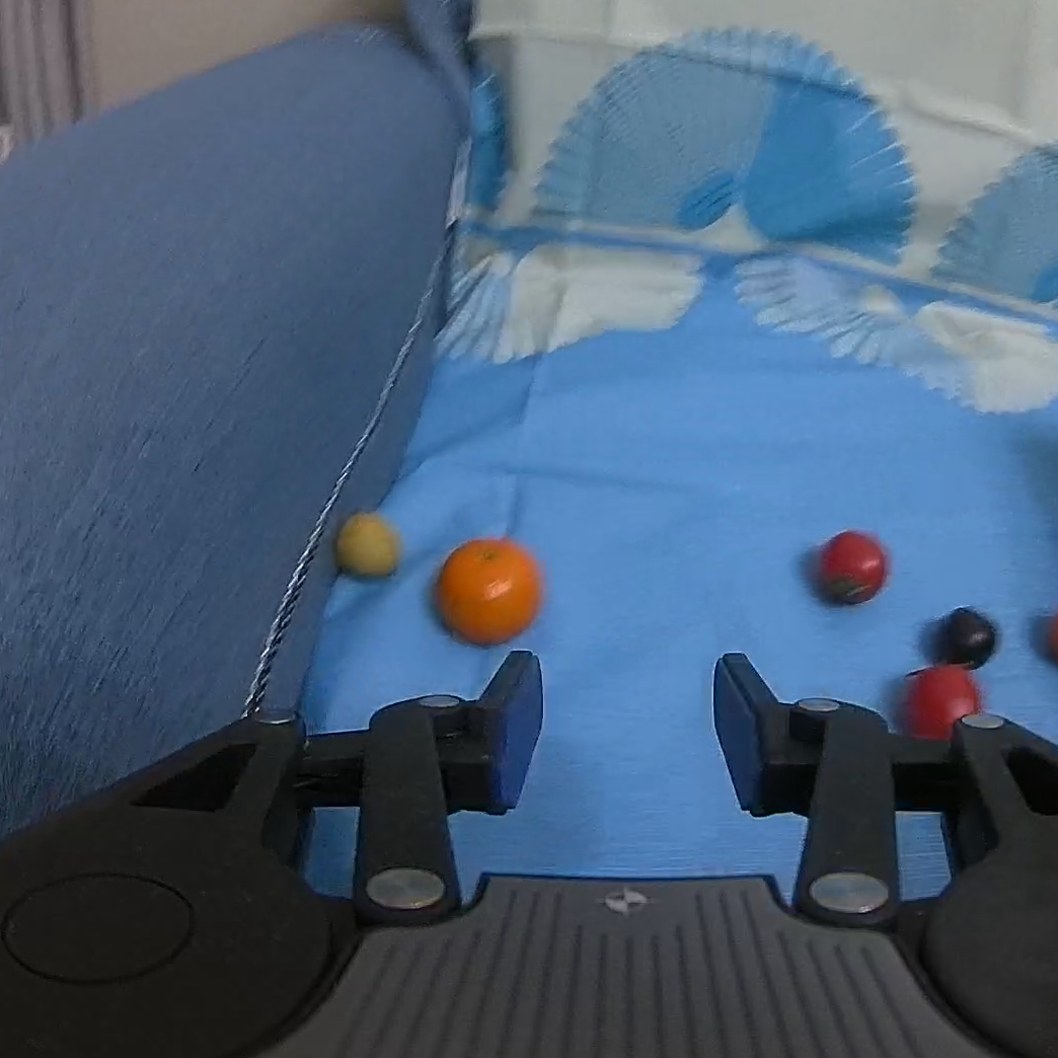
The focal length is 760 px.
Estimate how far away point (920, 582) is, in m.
0.336
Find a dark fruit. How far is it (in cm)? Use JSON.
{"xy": [965, 640], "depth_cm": 29.1}
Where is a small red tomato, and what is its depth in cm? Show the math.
Position in the image: (852, 568)
Edge pixels: (851, 531), (851, 603)
Span in the image = 603 - 531 = 72 px
True span ≈ 3.1 cm
Distance from the camera = focal length × true span / span in the image = 760 × 3.1 / 72 = 32.7 cm
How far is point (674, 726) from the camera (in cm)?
26.4
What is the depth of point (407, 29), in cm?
44.2
